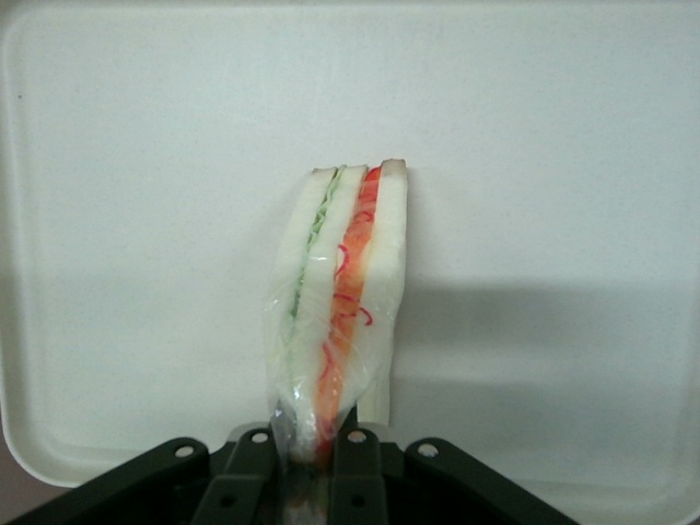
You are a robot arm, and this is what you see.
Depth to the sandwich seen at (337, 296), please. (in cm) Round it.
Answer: 14 centimetres
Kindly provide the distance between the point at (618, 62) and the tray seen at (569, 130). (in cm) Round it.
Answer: 4 centimetres
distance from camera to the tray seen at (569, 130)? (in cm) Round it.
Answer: 20 centimetres
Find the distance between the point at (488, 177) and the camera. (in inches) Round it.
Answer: 8 inches
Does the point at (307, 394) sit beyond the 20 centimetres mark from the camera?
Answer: No
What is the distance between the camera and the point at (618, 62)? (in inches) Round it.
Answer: 8 inches
